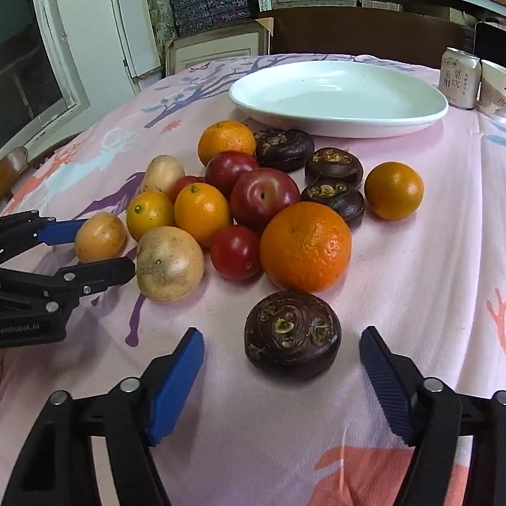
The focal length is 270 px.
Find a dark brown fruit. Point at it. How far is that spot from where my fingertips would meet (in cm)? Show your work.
Where the fingertips would meet: at (285, 336), depth ≈ 12.9 cm
Dark brown fruit: at (293, 335), depth ≈ 10.6 cm
Ahead = object depth - fingertip depth = 10.6 - 12.9 = -2.3 cm
Right of the fingertips ≈ 0.3 cm
Down from the fingertips ≈ -0.7 cm
Total distance = sqrt(ahead^2 + right^2 + down^2) = sqrt((-2.3)^2 + 0.3^2 + (-0.7)^2) = 2.4 cm
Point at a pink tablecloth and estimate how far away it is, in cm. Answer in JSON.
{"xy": [478, 235], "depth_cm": 14.8}
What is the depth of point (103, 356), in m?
0.13
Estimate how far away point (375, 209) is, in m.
0.16
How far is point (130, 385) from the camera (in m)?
0.07
